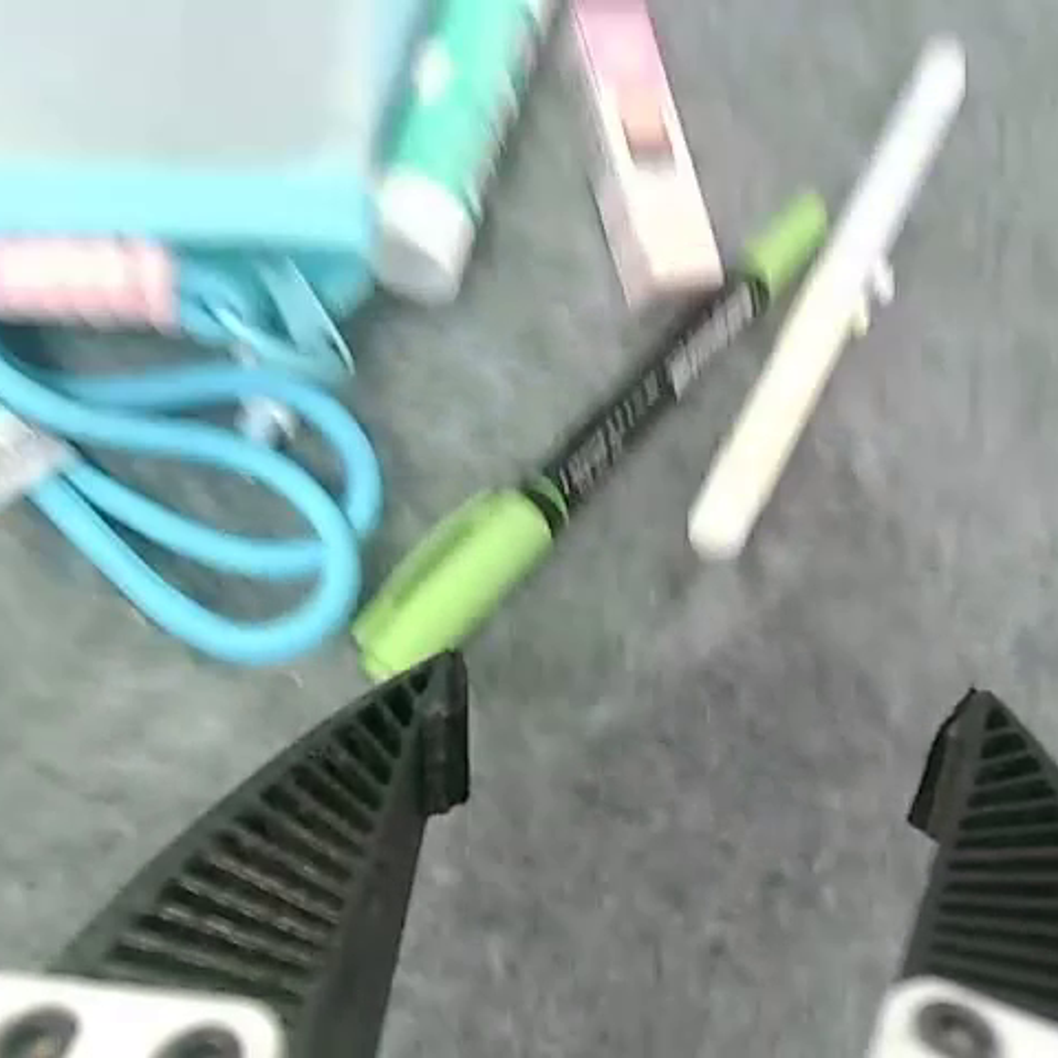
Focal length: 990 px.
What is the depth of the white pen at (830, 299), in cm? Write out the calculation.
Physical size ≈ 1.6 cm
Edges: (803, 285), (866, 317)
Size in pixels = √((866 - 803)² + (317 - 285)²) = 71 px
Depth = focal length · physical size / size in pixels = 990 · 1.6 / 71 = 22.3 cm
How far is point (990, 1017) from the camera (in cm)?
7.3
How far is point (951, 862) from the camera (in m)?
0.093
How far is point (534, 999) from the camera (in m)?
0.168
